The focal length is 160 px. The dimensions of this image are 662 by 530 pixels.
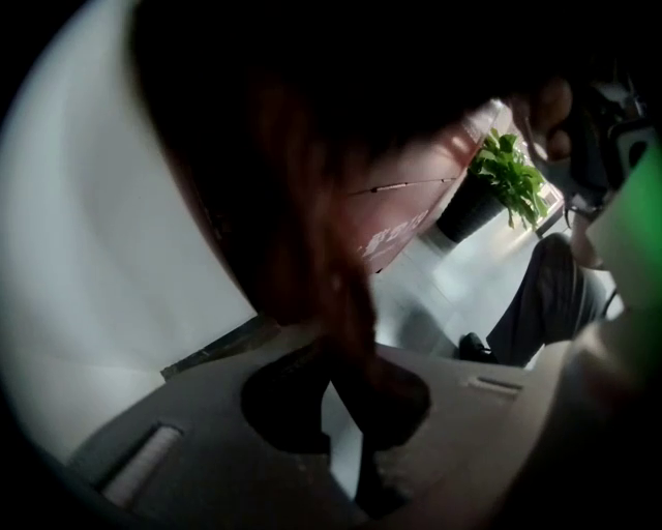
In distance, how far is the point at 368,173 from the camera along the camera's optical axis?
100 millimetres

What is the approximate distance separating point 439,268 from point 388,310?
0.350 meters

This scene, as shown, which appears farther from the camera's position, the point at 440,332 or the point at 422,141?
the point at 440,332

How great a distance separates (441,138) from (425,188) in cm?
7.8

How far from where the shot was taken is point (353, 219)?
137mm

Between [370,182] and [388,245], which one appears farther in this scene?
[388,245]

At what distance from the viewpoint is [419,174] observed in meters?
0.140

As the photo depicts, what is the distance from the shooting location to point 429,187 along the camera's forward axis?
0.187 m

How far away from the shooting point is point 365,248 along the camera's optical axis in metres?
0.221

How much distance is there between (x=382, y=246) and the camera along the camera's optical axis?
10.66 inches

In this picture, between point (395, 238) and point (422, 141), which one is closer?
point (422, 141)

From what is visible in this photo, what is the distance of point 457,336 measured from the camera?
448 mm

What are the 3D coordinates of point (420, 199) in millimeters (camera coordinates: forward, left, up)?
(200, -132, 93)

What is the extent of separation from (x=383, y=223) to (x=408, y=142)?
4.05 inches

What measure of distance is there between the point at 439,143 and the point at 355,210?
114mm

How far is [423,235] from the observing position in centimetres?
69.5

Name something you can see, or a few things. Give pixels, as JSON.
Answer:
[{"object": "potted green plant", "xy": [507, 179]}, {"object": "cloth", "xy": [311, 260]}]

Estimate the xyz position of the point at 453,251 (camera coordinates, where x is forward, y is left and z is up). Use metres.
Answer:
(0.698, -0.654, 0.062)
